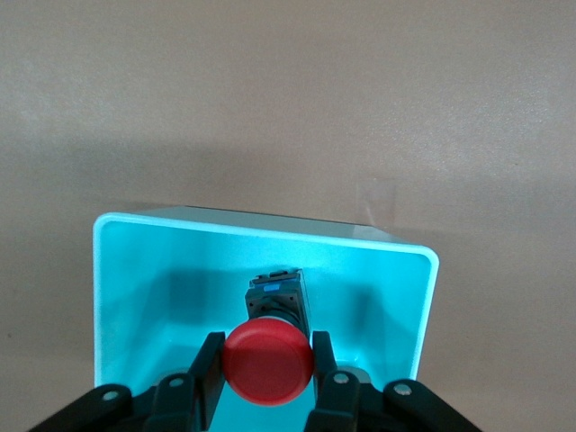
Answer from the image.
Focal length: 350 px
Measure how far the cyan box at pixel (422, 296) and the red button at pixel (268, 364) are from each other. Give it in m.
0.074
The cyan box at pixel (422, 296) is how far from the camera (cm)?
15.4
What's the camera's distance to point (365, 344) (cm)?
22.5
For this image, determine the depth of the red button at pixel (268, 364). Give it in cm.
15.0
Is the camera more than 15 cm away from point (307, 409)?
yep
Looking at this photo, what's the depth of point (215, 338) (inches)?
6.0
